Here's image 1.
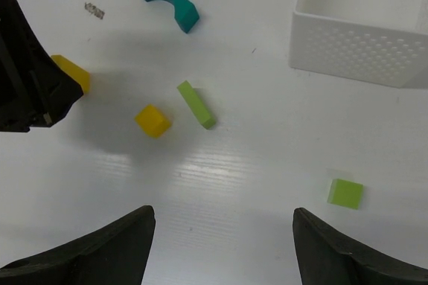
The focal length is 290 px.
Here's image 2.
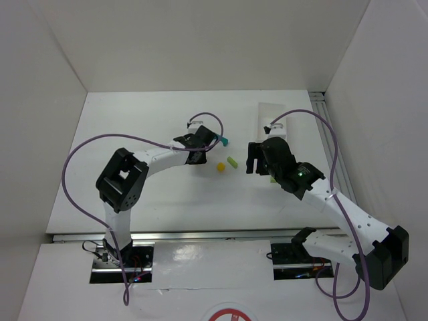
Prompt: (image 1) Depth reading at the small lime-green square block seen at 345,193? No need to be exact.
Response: That's 28 cm.

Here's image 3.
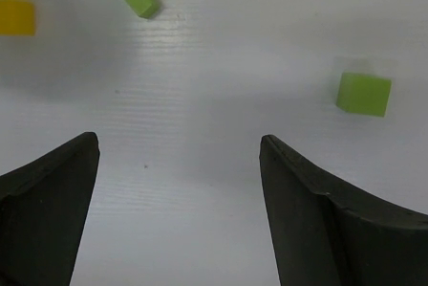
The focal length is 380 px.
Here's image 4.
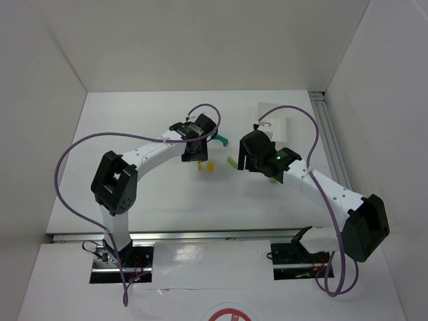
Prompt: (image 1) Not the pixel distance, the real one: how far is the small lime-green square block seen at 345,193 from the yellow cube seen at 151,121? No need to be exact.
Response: ~21 cm

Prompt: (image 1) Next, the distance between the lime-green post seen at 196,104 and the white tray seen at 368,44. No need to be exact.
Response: The distance is about 17 cm.

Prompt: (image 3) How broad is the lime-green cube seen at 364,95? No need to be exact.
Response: I'd put it at 3 cm.

